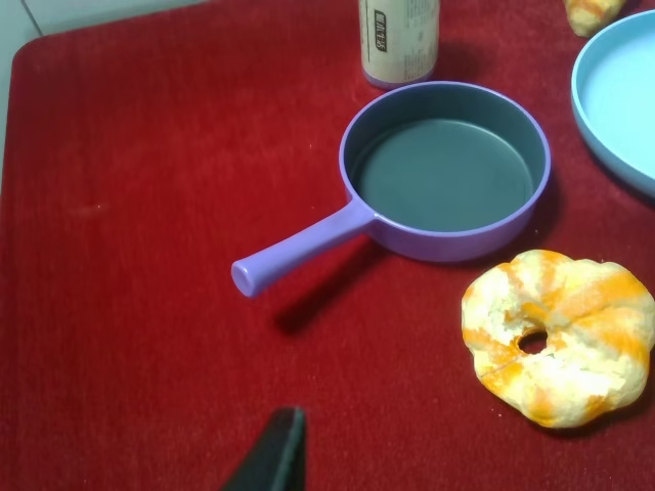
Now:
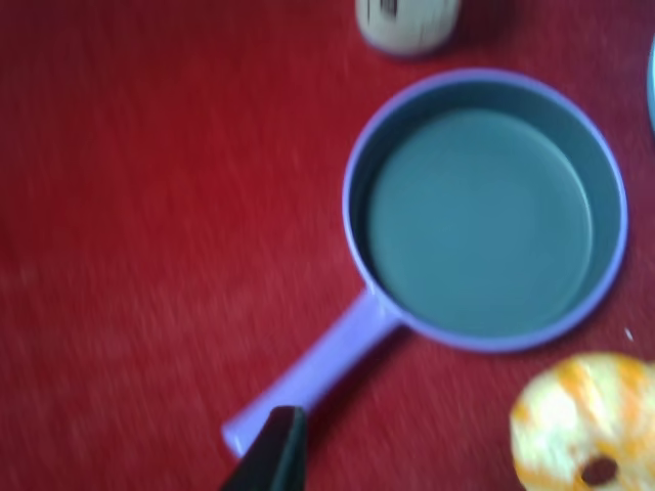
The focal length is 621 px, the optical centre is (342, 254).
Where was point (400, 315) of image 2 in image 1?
[376, 215]
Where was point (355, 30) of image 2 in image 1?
[361, 74]
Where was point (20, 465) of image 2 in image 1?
[70, 328]
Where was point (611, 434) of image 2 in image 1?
[535, 292]
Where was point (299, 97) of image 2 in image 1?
[318, 110]
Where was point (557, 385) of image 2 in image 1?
[494, 267]
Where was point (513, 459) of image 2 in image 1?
[461, 331]
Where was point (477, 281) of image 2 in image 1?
[441, 219]
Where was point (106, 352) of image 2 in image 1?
[152, 256]
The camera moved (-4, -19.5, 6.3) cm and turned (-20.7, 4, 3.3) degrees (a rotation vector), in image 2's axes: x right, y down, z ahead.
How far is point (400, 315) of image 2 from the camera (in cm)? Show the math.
Match in image 1: (376, 215)
Lens distortion: small
Corrected for the turn = (376, 215) rotated by (20.7, -4, -3.3) degrees = (324, -27)
Disparity in y = -27 - 315 = -342 px
Pixels from centre = -27 - 254 = -281 px
Depth = (focal length * move down - pixels from centre * move ahead) / disparity = (621 * (-19.5) - (-281) * 6.3) / (-342) = (-12109.5 - (-1770.3)) / (-342) = -10339.2 / (-342) = 30.2 cm
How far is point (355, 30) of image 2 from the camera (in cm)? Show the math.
Match in image 1: (361, 74)
Lens distortion: small
Corrected for the turn = (361, 74) rotated by (20.7, -4, -3.3) degrees = (297, -212)
Disparity in y = -212 - 30 = -242 px
Pixels from centre = -212 - 254 = -466 px
Depth = (focal length * move down - pixels from centre * move ahead) / disparity = (621 * (-19.5) - (-466) * 6.3) / (-242) = (-12109.5 - (-2935.8)) / (-242) = -9173.7 / (-242) = 37.9 cm
